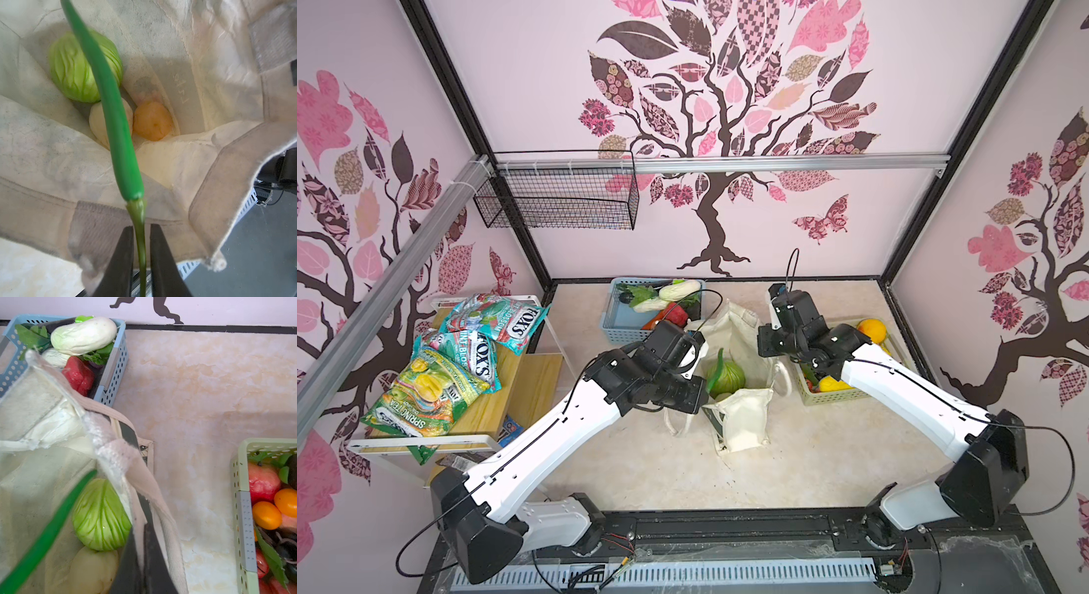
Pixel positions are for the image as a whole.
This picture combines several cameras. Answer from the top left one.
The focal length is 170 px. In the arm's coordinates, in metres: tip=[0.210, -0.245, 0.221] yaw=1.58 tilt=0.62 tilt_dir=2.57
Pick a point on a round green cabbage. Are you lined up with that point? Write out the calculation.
Round green cabbage: at (70, 69)
Where the gripper would land if lowered straight down: (95, 177)
Error right in the picture ≈ -0.041 m
Error up in the picture ≈ 0.136 m
Picture right, in the arm's axes = (cos(yaw), sin(yaw)) = (cos(1.58), sin(1.58)) = (-0.009, 1.000)
Picture up, in the arm's axes = (-sin(yaw), cos(yaw)) = (-1.000, -0.009)
Move = error right * picture right + error up * picture up = -0.041 * (-0.009, 1.000) + 0.136 * (-1.000, -0.009) = (-0.136, -0.042) m
Goal = tip + move = (0.210, -0.245) + (-0.136, -0.042) = (0.074, -0.287) m
Length of the move = sqrt((-0.136)^2 + (-0.042)^2) = 0.142 m
Lined up (within 0.02 m)? 0.142 >= 0.02, so no
